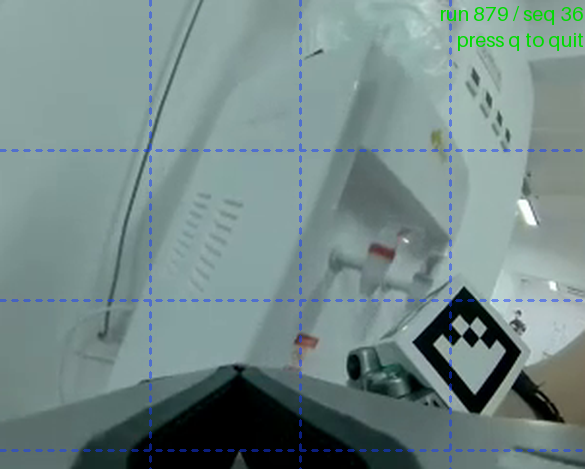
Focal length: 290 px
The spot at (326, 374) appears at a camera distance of 33 cm.
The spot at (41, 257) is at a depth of 35 cm.
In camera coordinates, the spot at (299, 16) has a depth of 51 cm.
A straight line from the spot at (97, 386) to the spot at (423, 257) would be 58 cm long.
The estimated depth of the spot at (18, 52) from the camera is 27 cm.
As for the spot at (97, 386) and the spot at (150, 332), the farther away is the spot at (97, 386).
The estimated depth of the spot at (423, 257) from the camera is 39 cm.
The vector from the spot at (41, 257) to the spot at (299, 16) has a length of 65 cm.
